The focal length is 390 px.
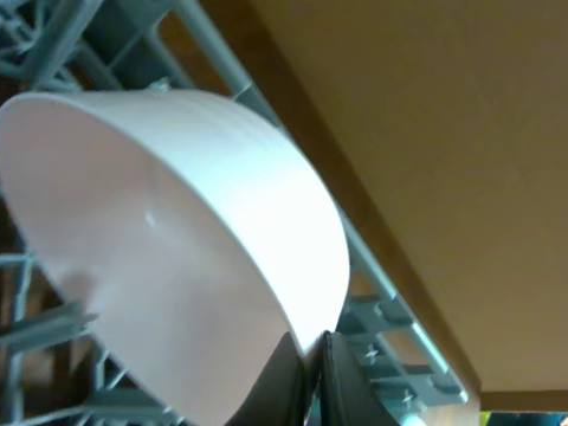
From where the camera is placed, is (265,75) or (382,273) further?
(265,75)

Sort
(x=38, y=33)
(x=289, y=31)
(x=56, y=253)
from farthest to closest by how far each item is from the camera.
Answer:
(x=289, y=31) > (x=38, y=33) > (x=56, y=253)

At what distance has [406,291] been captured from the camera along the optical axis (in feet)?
1.693

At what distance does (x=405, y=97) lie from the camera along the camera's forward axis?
17.01 inches

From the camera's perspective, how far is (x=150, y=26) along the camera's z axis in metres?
0.251

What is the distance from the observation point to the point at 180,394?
14.6 centimetres

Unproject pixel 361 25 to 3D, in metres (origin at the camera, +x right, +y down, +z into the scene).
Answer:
(0.085, -0.205, 0.412)

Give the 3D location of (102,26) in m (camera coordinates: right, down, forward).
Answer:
(-0.119, -0.122, 0.258)

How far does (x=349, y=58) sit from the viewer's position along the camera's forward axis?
0.438 metres

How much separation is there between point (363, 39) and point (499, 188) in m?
0.235

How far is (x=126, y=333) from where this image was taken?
155 millimetres

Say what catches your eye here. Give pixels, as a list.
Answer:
- pale pinkish bowl (161, 238)

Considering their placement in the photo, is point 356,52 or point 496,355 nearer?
point 356,52

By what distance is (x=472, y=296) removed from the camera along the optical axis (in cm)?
53.6

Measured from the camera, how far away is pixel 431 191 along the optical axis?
479 mm

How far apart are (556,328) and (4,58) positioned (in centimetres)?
65.3

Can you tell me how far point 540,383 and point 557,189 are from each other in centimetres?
34.4

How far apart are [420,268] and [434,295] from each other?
0.176 feet
